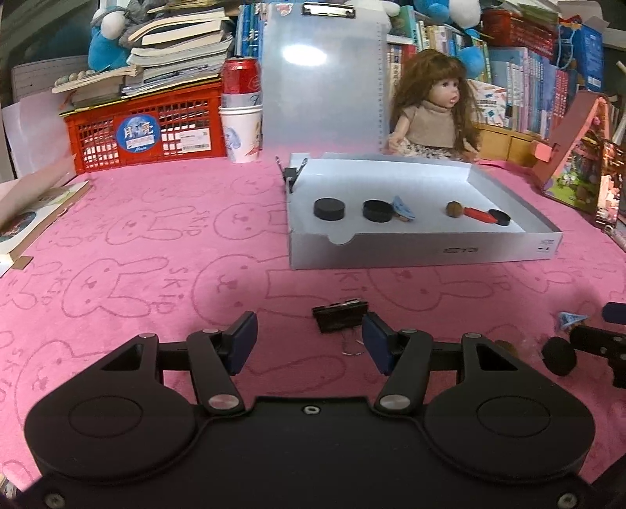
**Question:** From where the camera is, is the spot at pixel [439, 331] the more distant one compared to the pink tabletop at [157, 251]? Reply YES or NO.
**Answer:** NO

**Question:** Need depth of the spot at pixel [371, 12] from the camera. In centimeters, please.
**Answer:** The spot at pixel [371, 12] sits about 41.1 cm away.

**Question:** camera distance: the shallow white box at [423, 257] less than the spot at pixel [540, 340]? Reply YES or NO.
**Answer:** NO

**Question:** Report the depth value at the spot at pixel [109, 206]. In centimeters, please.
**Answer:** Somewhere near 33.9 cm.

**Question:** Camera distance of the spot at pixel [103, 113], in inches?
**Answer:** Roughly 17.2 in from the viewpoint.

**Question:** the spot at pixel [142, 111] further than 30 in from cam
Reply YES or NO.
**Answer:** NO

